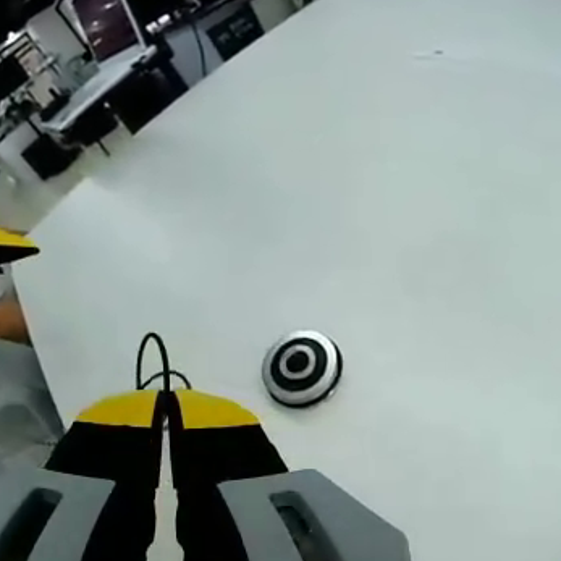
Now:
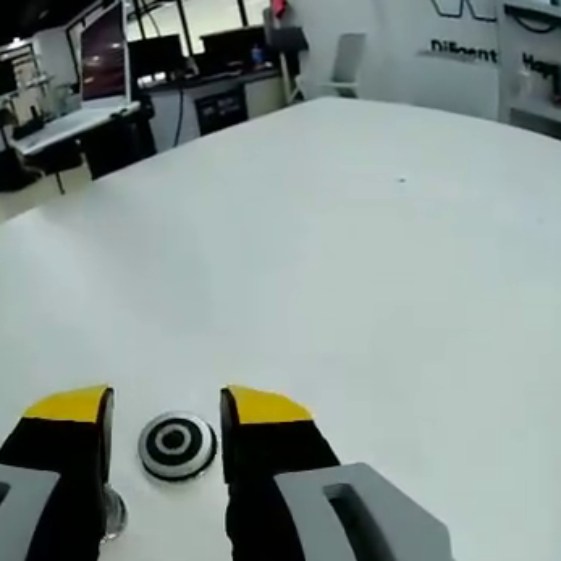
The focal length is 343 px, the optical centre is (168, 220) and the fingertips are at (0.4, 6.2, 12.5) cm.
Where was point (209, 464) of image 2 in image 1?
[336, 383]
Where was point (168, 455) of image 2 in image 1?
[294, 379]
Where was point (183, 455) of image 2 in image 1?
[309, 377]
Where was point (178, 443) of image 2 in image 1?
[303, 365]
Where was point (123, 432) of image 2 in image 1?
[242, 369]
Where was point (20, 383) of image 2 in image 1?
[122, 349]
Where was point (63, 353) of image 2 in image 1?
[158, 308]
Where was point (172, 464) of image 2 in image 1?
[299, 389]
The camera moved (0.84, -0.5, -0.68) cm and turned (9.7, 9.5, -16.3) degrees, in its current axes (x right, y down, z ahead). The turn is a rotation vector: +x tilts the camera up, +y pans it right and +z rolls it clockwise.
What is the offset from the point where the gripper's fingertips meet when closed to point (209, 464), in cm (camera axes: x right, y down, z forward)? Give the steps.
Match in image 1: (336, 383)
Lens distortion: too large to triangulate
Depth ~ 14.6 cm
Right of the camera ~ 2.1 cm
Down from the camera ~ 12.8 cm
From the fingertips = (right, down, depth) - fingertips = (2.1, 12.8, 14.6) - (0.4, 6.2, 12.5) = (1.7, 6.6, 2.1) cm
Between the fingers? no
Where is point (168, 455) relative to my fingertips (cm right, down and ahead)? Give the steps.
Match in image 1: (294, 379)
Lens distortion: too large to triangulate
Depth ~ 15.1 cm
Right of the camera ~ 0.0 cm
Down from the camera ~ 12.4 cm
From the fingertips = (right, down, depth) - fingertips = (0.0, 12.4, 15.1) - (0.4, 6.2, 12.5) = (-0.4, 6.2, 2.6) cm
Between the fingers? no
